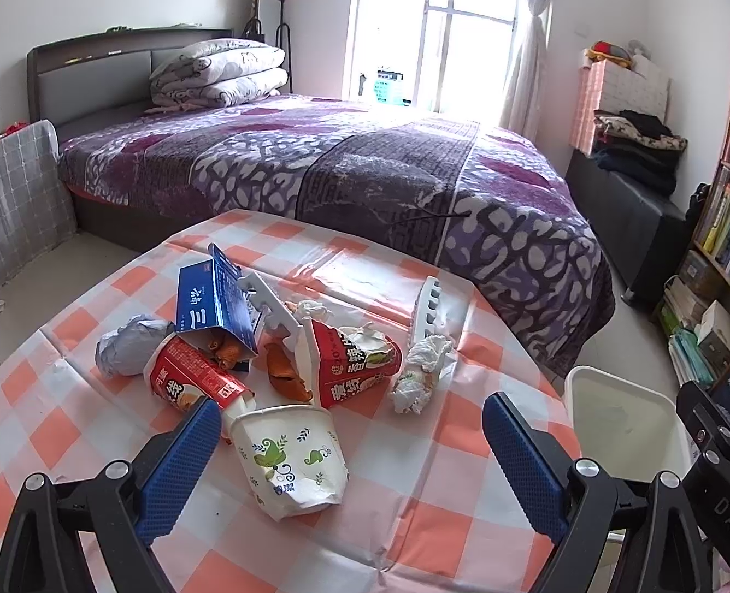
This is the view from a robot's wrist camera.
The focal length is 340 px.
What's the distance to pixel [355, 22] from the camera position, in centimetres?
195.3 centimetres
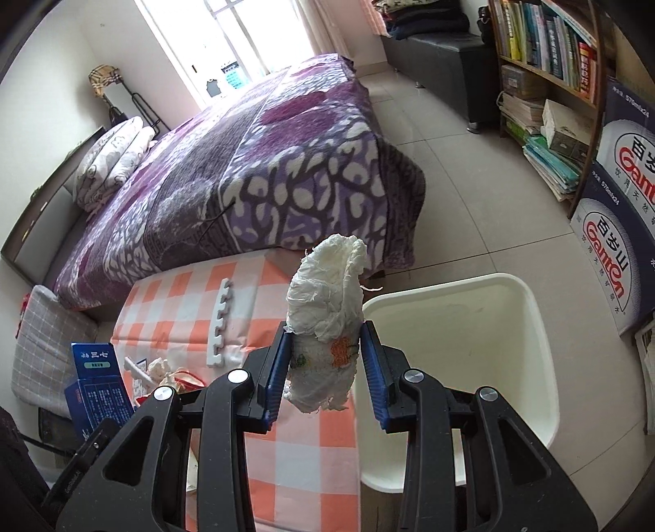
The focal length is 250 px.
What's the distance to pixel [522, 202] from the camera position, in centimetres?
57.0 centimetres
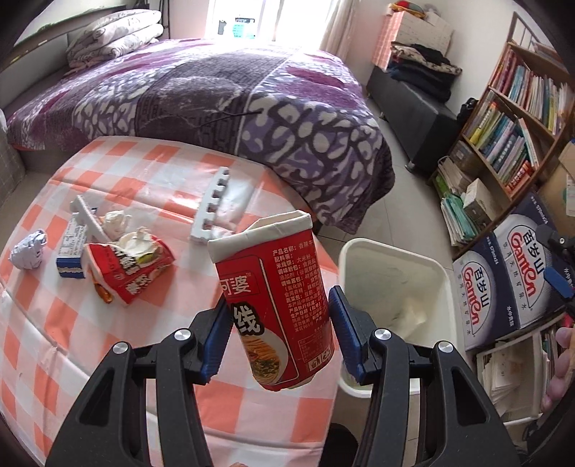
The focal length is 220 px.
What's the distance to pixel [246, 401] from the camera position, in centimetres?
17.4 centimetres
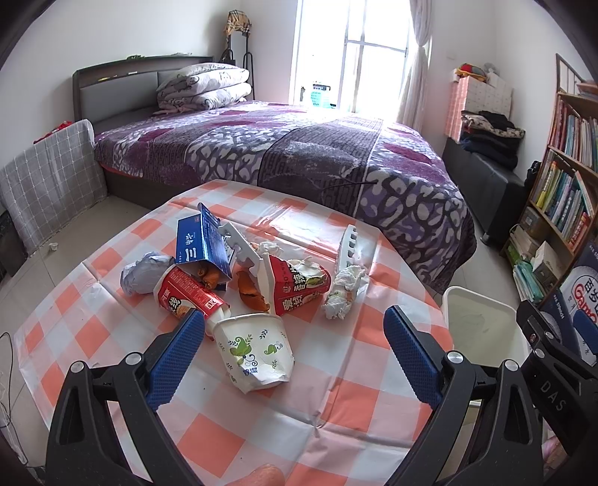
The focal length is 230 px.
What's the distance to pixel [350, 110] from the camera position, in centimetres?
215.3 centimetres
